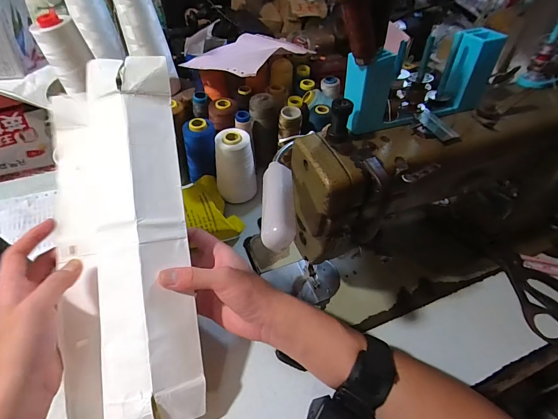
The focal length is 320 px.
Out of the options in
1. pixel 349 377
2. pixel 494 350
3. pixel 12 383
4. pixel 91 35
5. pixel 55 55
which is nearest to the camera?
pixel 12 383

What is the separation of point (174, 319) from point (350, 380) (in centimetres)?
17.3

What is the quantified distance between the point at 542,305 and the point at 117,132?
528mm

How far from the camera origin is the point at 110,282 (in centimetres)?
29.1

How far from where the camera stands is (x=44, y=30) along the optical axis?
0.452 meters

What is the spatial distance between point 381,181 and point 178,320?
22.1cm

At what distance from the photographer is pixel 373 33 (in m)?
0.217

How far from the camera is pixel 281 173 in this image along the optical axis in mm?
248

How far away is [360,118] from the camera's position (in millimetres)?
260

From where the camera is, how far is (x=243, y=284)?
0.303 metres

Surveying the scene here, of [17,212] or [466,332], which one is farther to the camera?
[17,212]

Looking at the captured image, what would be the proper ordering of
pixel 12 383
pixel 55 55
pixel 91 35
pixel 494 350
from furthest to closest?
1. pixel 91 35
2. pixel 55 55
3. pixel 494 350
4. pixel 12 383

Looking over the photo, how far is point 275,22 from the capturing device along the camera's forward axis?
62.91 inches

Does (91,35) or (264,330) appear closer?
(264,330)

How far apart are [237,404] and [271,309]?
11.5 centimetres

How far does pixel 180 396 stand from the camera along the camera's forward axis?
290mm

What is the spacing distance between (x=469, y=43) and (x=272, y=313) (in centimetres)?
29.3

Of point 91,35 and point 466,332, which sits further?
point 91,35

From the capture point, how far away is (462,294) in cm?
41.0

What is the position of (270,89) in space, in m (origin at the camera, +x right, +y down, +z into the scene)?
(-0.015, -0.204, 0.543)

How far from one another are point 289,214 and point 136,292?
167 mm

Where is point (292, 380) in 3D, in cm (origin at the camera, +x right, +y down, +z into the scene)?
(1.5, 18.3, 34.2)

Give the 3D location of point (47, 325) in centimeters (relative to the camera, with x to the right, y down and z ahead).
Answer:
(-19.3, 9.6, 26.7)
